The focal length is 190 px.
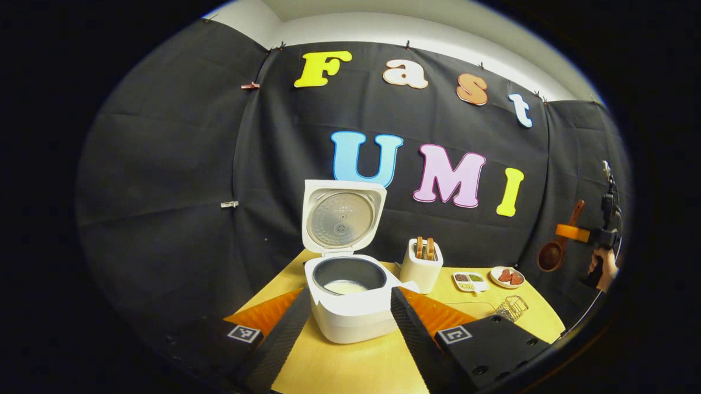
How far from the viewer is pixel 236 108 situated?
748mm

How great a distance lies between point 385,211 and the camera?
84.0cm

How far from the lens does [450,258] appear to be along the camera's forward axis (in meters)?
0.84

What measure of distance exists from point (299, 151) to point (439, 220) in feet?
2.54

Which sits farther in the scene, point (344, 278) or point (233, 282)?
point (233, 282)

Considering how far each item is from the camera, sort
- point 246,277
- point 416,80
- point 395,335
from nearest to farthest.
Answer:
point 395,335, point 416,80, point 246,277

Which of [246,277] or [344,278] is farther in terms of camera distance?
[246,277]

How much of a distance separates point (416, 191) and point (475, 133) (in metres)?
0.48

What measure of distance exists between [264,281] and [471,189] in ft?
4.20

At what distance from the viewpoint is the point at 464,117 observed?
735 mm

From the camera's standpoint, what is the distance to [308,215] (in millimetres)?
490

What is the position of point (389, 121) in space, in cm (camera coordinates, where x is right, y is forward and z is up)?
(18.1, 79.7, 40.4)

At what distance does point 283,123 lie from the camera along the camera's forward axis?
83.1 cm

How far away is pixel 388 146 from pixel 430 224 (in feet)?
1.51

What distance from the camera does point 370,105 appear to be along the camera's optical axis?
31.21 inches

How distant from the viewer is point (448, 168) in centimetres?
79.1

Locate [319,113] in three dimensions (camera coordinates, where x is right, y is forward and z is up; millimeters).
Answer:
(-149, 816, 461)

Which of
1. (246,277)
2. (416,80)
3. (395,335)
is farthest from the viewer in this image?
(246,277)

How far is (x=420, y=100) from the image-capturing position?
764 mm

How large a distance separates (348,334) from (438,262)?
0.39 meters

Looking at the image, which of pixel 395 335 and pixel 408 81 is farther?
pixel 408 81

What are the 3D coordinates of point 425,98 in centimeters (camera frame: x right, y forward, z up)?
(37.3, 76.0, 56.0)

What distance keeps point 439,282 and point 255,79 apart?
1.52 meters
